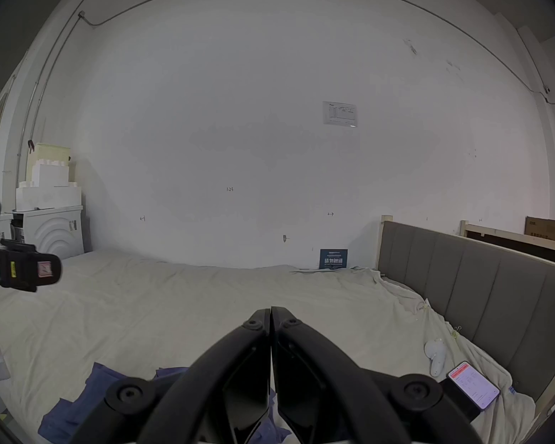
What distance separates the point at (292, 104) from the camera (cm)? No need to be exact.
113 centimetres.
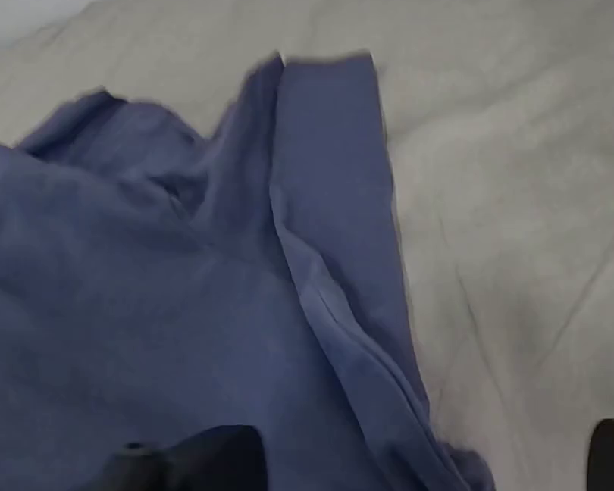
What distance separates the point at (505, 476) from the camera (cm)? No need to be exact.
14 centimetres.
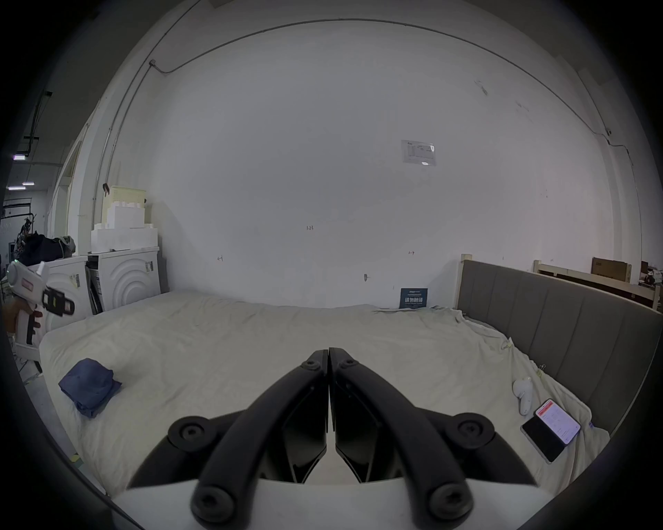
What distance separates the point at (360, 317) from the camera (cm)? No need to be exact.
96 centimetres.
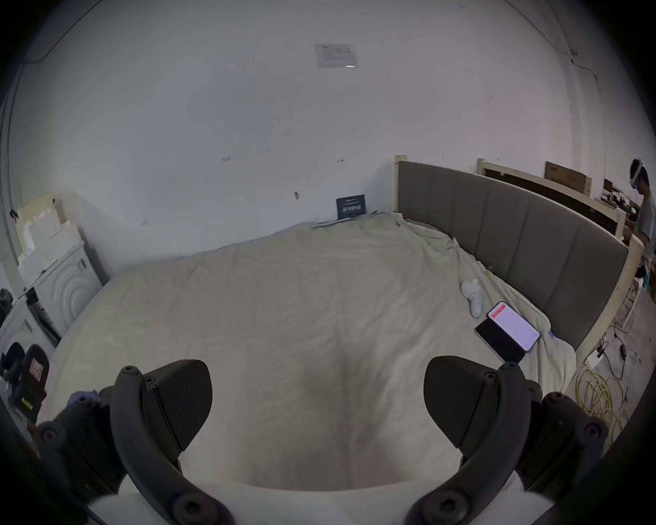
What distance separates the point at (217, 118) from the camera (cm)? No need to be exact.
80 centimetres.
